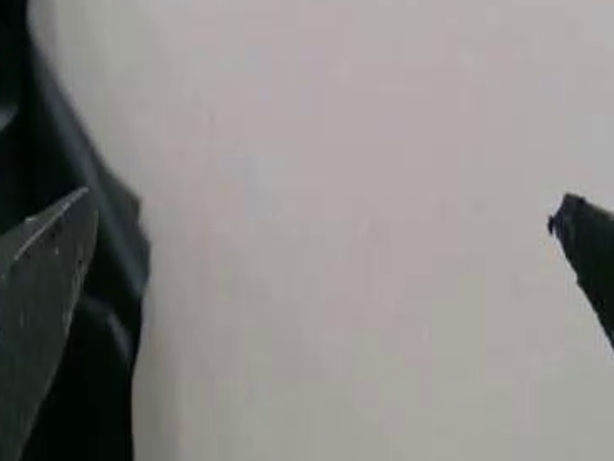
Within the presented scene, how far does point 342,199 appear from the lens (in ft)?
1.266

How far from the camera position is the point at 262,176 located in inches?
14.97

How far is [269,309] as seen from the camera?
39.2cm

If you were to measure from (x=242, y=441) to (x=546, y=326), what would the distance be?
9.02 inches

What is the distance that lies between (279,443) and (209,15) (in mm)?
236

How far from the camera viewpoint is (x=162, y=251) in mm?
383

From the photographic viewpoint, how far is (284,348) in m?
0.397

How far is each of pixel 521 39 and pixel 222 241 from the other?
0.761 feet

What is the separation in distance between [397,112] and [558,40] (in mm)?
115

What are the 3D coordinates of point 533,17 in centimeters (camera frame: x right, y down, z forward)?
(15.4, -11.0, 37.8)

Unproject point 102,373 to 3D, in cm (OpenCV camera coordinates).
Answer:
(-12.4, 6.4, 32.1)

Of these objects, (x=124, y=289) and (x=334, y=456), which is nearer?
(x=124, y=289)

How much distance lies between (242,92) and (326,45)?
0.062 meters

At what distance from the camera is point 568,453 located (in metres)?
0.419

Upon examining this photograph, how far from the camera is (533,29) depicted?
0.379m

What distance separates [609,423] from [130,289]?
350 millimetres

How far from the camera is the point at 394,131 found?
0.382 metres

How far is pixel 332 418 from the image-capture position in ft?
1.330

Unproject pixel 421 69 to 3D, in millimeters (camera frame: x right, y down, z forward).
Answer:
(78, -84, 378)
